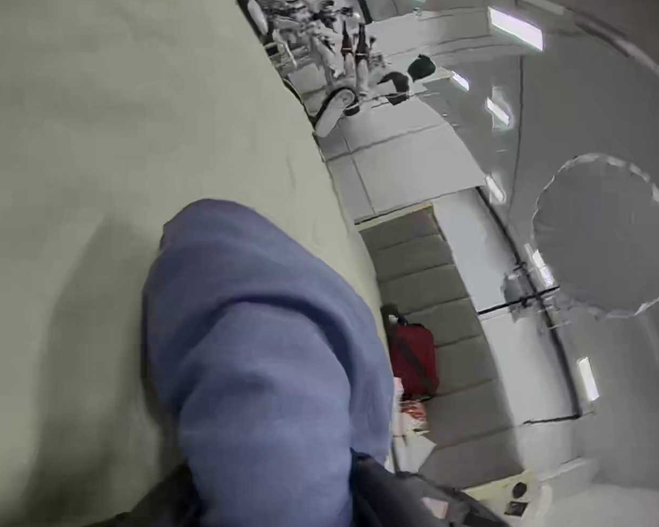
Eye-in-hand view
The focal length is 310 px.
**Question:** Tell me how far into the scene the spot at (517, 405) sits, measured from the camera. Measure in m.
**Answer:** Approx. 5.18 meters.

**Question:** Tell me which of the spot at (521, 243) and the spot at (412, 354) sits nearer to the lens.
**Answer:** The spot at (412, 354).

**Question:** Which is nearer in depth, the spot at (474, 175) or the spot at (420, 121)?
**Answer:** The spot at (474, 175).

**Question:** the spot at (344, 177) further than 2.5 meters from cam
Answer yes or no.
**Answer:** Yes.

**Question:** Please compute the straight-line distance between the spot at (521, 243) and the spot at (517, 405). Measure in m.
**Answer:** Approx. 3.79 meters.

